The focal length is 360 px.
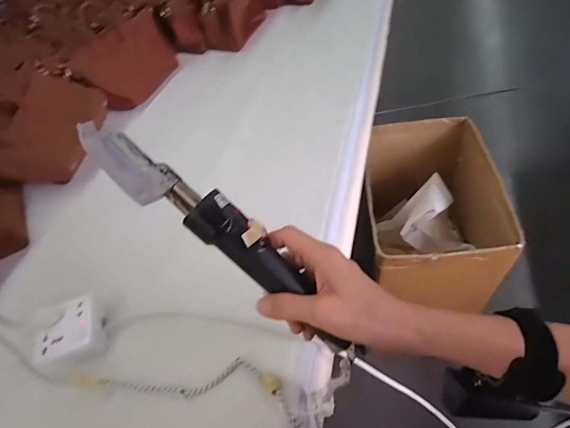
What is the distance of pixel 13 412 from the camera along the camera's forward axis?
559 millimetres

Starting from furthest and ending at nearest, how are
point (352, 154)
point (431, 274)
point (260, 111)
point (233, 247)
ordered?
point (260, 111) > point (431, 274) > point (352, 154) > point (233, 247)

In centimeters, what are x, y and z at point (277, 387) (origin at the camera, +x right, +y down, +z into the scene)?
(-1.0, 23.0, 47.3)

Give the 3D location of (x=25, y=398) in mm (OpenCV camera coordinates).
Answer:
(-419, 298, 578)

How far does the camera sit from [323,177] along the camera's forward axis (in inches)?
28.70

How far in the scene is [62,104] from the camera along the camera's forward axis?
0.889 m

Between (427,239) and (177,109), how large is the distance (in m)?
0.767

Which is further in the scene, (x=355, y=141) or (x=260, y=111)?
(x=260, y=111)

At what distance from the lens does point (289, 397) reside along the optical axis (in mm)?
467

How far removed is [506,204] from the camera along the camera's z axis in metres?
0.797

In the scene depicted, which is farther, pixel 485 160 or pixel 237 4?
pixel 237 4

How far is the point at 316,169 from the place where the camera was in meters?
0.743

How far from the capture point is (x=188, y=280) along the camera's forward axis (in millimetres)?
563

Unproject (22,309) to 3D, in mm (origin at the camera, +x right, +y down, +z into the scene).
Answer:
(-392, 143, 532)

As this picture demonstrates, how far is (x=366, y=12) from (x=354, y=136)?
80.8 centimetres

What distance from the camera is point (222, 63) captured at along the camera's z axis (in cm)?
111.5

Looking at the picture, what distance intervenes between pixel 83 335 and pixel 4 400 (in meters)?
0.205

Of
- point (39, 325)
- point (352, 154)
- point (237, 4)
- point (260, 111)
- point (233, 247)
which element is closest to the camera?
point (233, 247)

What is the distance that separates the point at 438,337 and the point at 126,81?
989 millimetres

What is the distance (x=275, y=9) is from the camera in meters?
1.292

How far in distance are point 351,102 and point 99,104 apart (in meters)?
0.640

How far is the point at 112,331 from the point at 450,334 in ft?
1.650
